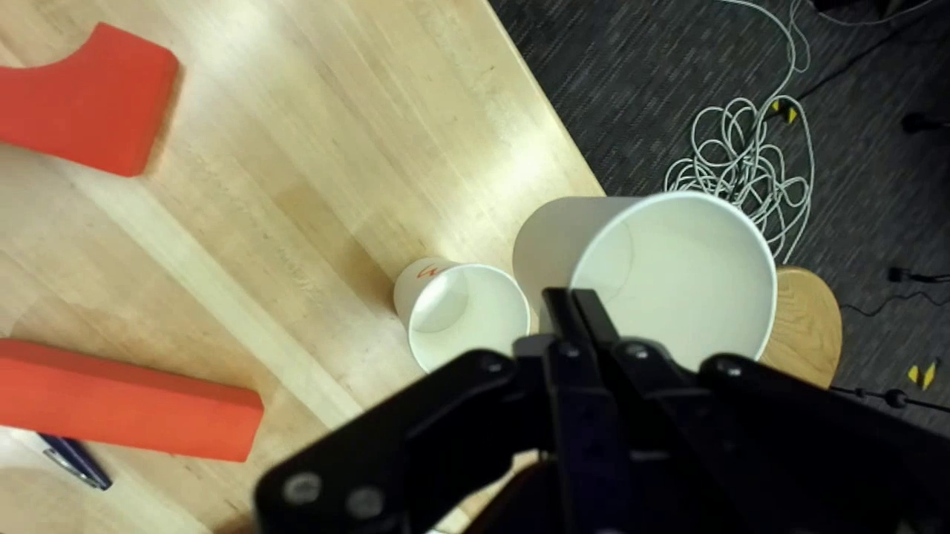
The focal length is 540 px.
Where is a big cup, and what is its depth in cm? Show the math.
Pixel: (676, 267)
Edges: (528, 223), (775, 307)
Apparent size = sqrt((775 - 528)^2 + (307 - 223)^2) = 261 px
True size: about 10.1 cm
Depth = focal length * true size / apparent size = 540 * 10.1 / 261 = 20.9 cm
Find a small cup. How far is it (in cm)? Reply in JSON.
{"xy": [470, 316], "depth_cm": 39.7}
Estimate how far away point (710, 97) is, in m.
1.733
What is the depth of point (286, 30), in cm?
34.5
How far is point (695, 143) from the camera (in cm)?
174.5
